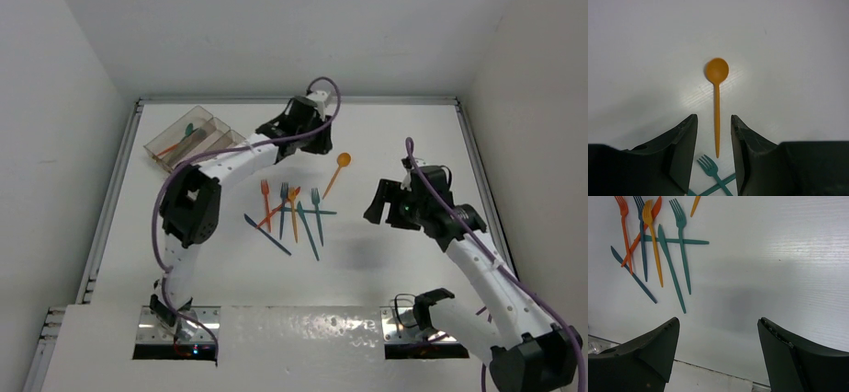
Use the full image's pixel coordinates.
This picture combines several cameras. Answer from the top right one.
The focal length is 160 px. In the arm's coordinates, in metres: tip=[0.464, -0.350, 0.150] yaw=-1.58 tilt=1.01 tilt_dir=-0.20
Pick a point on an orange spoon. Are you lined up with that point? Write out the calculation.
Orange spoon: pixel (717, 94)
Going straight down, the gripper lands at: (695, 117)
Error right in the picture ≈ 0.037 m
Error up in the picture ≈ 0.039 m
Picture right, in the arm's axes = (cos(yaw), sin(yaw)) = (cos(-1.58), sin(-1.58)) = (-0.009, -1.000)
Picture up, in the arm's axes = (-sin(yaw), cos(yaw)) = (1.000, -0.009)
Move = error right × picture right + error up × picture up = 0.037 × (-0.009, -1.000) + 0.039 × (1.000, -0.009) = (0.039, -0.037) m
Target = tip + move = (0.464, -0.350) + (0.039, -0.037) = (0.503, -0.387) m
Distance to move = √(0.039² + (-0.037)²) = 0.054 m
Lined up (within 0.02 m)? 0.054 ≥ 0.02, so no
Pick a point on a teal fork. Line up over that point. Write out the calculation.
Teal fork: pixel (710, 167)
Going straight down, the gripper lands at: (695, 117)
Error right in the picture ≈ 0.027 m
Error up in the picture ≈ -0.087 m
Picture right, in the arm's axes = (cos(yaw), sin(yaw)) = (cos(-1.58), sin(-1.58)) = (-0.009, -1.000)
Picture up, in the arm's axes = (-sin(yaw), cos(yaw)) = (1.000, -0.009)
Move = error right × picture right + error up × picture up = 0.027 × (-0.009, -1.000) + (-0.087) × (1.000, -0.009) = (-0.087, -0.026) m
Target = tip + move = (0.464, -0.350) + (-0.087, -0.026) = (0.377, -0.376) m
Distance to move = √((-0.087)² + (-0.026)²) = 0.091 m
Lined up before moving (within 0.02 m)? 0.091 ≥ 0.02, so no
